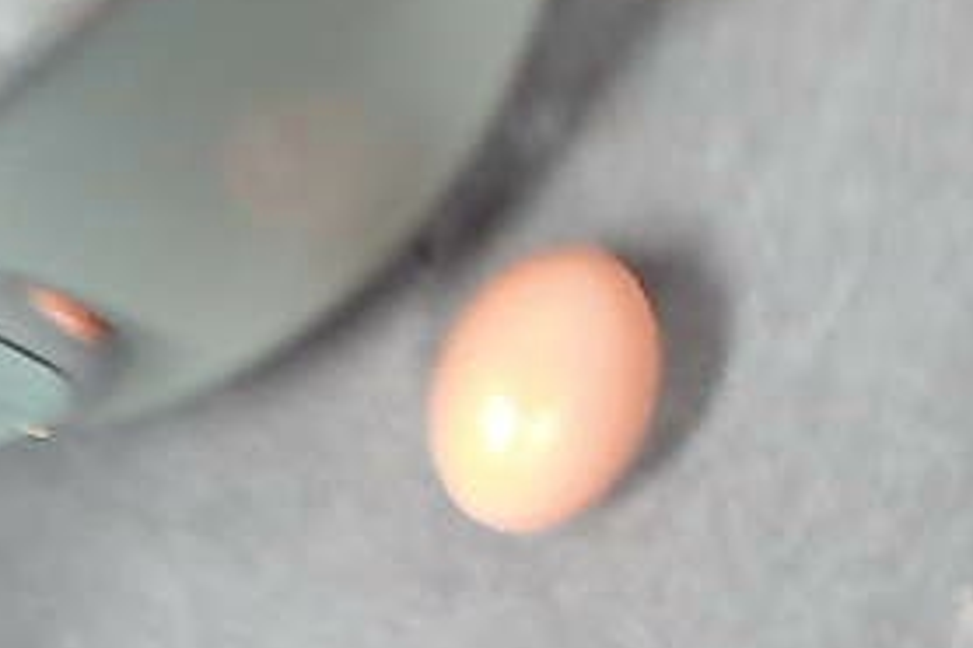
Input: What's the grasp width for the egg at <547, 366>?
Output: About 4.4cm.
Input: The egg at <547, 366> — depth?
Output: About 30.3cm.
